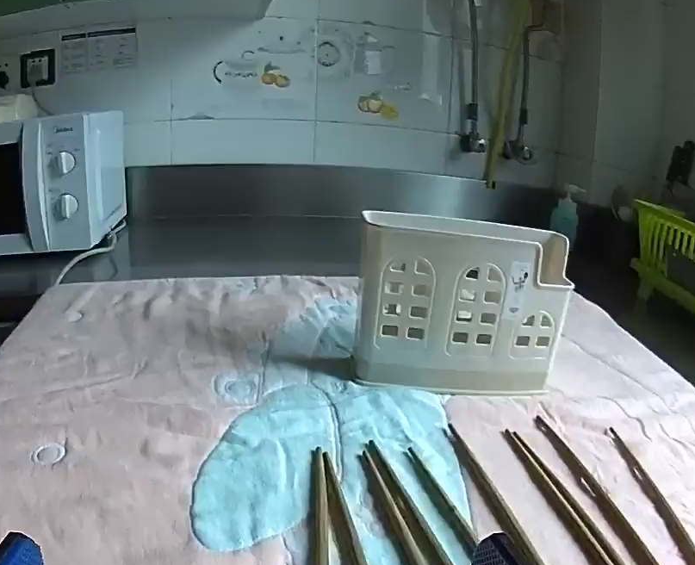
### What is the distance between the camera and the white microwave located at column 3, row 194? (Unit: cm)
Roughly 76.8 cm.

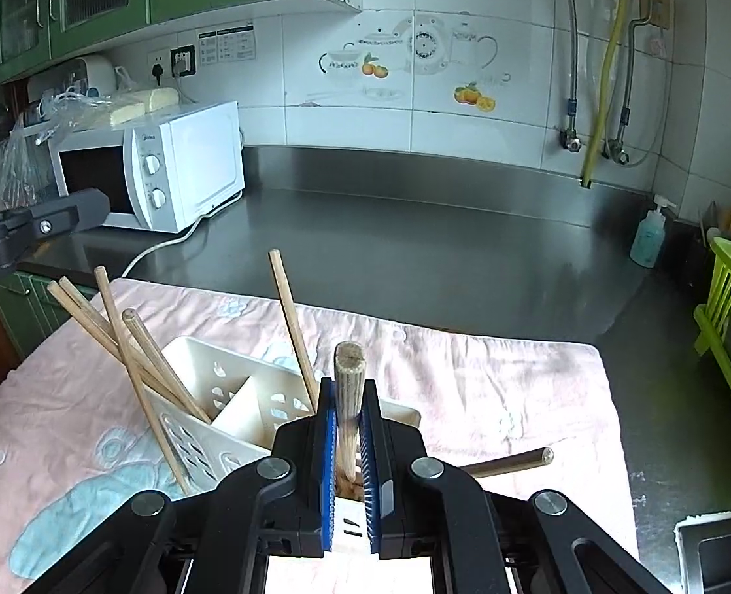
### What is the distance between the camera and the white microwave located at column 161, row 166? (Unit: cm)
Roughly 70.0 cm.

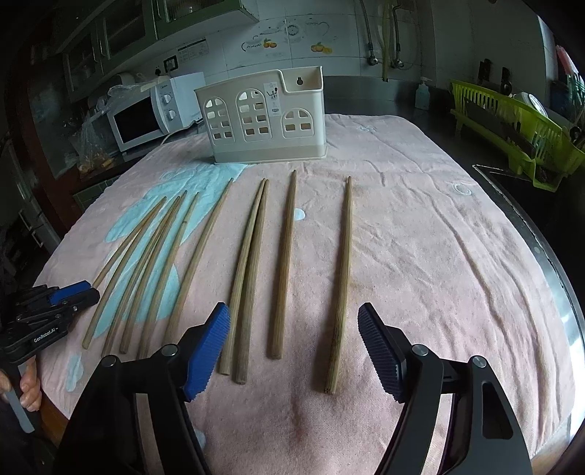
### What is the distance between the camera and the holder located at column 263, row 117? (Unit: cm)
Roughly 28.2 cm.

